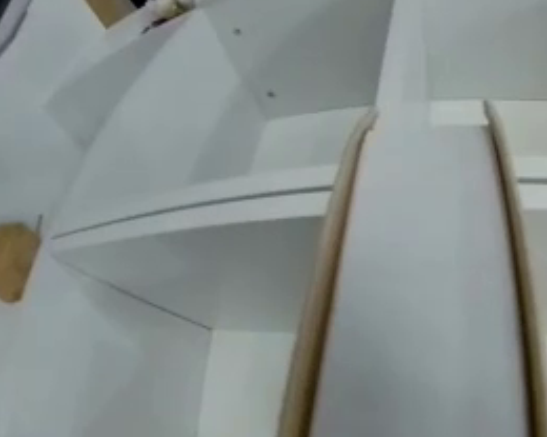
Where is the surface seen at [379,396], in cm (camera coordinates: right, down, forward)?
(2.2, 4.1, 6.3)

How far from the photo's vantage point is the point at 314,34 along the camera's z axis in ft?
1.64

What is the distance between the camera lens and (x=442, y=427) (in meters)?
0.05

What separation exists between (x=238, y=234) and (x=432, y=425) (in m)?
0.15

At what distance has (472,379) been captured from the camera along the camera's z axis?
0.185ft

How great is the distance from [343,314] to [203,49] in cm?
54.9

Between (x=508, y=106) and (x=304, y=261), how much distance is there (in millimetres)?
473

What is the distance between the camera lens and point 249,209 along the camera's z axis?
178 millimetres

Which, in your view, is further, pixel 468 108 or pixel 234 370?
pixel 468 108

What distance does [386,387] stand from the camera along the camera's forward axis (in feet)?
0.21

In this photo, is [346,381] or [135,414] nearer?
[346,381]

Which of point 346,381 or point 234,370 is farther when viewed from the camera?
point 234,370

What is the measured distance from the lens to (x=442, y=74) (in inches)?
18.24

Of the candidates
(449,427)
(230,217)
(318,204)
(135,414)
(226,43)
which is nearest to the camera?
(449,427)

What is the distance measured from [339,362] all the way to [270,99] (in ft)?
2.02

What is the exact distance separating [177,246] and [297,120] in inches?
18.11

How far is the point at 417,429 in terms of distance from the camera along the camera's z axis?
0.06m

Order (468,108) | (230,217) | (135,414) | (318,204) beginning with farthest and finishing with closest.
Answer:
1. (468,108)
2. (135,414)
3. (230,217)
4. (318,204)

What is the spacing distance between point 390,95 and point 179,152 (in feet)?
1.19

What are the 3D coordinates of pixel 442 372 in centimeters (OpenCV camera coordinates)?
(3.8, 3.6, 6.0)

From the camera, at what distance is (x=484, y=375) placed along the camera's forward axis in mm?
55

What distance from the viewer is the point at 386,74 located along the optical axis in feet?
0.64

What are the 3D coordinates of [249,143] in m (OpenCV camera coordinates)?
(-0.046, -0.134, 0.622)
